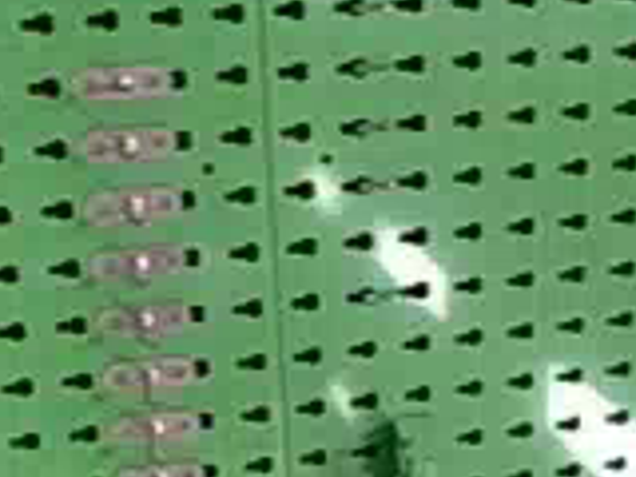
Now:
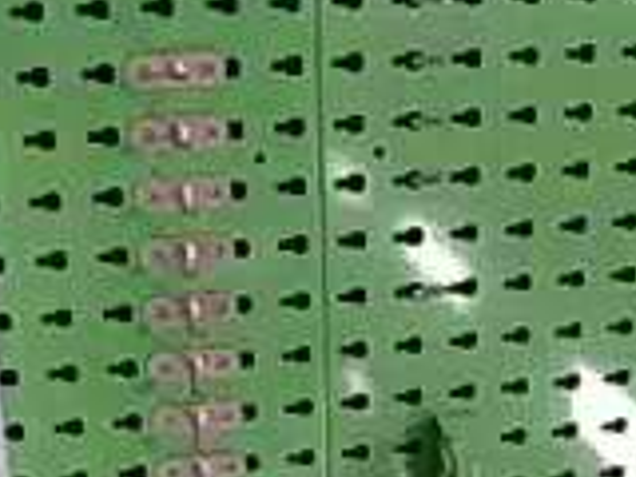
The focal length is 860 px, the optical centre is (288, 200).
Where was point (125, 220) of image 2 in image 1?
[76, 233]
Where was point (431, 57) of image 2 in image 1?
[375, 64]
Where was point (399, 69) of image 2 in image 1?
[344, 77]
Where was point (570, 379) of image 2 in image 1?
[523, 379]
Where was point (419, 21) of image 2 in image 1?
[361, 29]
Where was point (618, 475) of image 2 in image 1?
[574, 472]
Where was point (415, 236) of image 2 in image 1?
[365, 241]
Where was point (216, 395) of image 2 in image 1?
[171, 405]
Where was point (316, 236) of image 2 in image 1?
[267, 244]
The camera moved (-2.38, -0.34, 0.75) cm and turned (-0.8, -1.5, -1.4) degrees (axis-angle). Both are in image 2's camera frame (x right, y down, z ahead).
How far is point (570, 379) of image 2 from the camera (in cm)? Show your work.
Match in image 1: (523, 379)
Lens distortion: small
Corrected for the turn = (523, 379) rotated by (0.8, 1.5, 1.4) degrees = (542, 374)
Parallax in x = 542 - 570 = -28 px
Pixels from centre = 542 - 288 = 254 px
Depth = (focal length × move right - pixels from centre × move ahead) / parallax = (860 × (-2.38) - 254 × 0.75) / (-28) = (-2046.8 - 190.5) / (-28) = -2237.3 / (-28) = 79.9 cm
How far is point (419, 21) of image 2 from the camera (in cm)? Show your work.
Match in image 1: (361, 29)
Lens distortion: small
Corrected for the turn = (361, 29) rotated by (0.8, 1.5, 1.4) degrees = (388, 18)
Parallax in x = 388 - 419 = -31 px
Pixels from centre = 388 - 288 = 100 px
Depth = (focal length × move right - pixels from centre × move ahead) / parallax = (860 × (-2.38) - 100 × 0.75) / (-31) = (-2046.8 - 75) / (-31) = -2121.8 / (-31) = 68.4 cm
